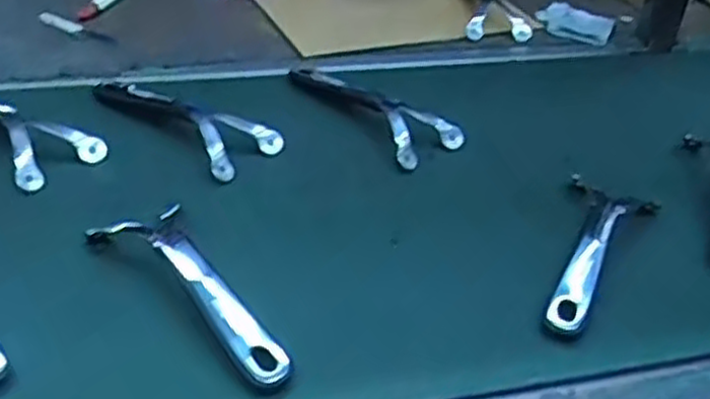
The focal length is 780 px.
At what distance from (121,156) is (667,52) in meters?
0.76

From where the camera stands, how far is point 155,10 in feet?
3.37

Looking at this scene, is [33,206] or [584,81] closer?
[33,206]

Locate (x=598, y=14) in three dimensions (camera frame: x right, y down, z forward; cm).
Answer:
(35.4, -26.9, 112.8)

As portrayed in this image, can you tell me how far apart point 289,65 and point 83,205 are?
0.32 m

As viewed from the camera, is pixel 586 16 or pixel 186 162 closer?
pixel 186 162

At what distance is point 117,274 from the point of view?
0.62 meters

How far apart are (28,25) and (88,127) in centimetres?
28.7

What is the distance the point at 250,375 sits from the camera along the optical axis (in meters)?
0.54

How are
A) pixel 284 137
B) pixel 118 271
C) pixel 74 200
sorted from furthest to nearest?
pixel 284 137 → pixel 74 200 → pixel 118 271

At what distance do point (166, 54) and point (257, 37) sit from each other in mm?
119

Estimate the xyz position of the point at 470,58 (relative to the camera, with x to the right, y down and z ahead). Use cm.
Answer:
(15.4, -18.9, 103.8)

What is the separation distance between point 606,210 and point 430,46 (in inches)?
15.92

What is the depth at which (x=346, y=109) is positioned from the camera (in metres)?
0.83

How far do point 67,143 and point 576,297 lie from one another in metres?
0.48

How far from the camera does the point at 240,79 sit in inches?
34.82

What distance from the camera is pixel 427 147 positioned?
2.590 feet

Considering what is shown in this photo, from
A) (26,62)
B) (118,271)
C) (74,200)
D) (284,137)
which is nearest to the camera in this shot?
(118,271)

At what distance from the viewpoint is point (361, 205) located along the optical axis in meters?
0.75

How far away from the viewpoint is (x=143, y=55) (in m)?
0.92

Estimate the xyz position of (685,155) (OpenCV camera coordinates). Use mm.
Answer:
(364, -49, 857)

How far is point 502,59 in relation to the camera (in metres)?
1.05

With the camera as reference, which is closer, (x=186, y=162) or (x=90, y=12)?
(x=186, y=162)
